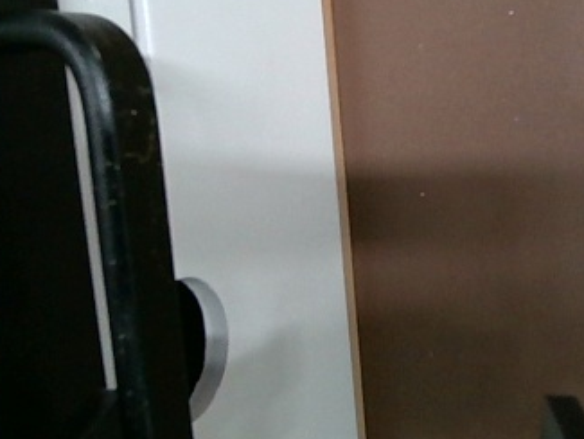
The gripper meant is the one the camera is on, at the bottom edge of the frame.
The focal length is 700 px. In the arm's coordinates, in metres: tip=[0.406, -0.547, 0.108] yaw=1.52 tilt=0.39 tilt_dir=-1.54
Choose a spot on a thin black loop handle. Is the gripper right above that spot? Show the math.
Thin black loop handle: at (126, 220)
Spot straight below the gripper: (470, 294)
Offset right in the picture: about -0.019 m
Offset up in the picture: about 0.059 m
Picture right, in the arm's axes = (cos(yaw), sin(yaw)) = (cos(1.52), sin(1.52)) = (0.051, 0.999)
Picture up, in the arm's axes = (-sin(yaw), cos(yaw)) = (-0.999, 0.051)
Move = offset right * picture right + offset up * picture up = -0.019 * (0.051, 0.999) + 0.059 * (-0.999, 0.051) = (-0.060, -0.016) m
Goal = tip + move = (0.406, -0.547) + (-0.060, -0.016) = (0.346, -0.563) m
Length of the move = sqrt((-0.060)^2 + (-0.016)^2) = 0.062 m
Lined up (within 0.02 m)? 0.062 >= 0.02, so no
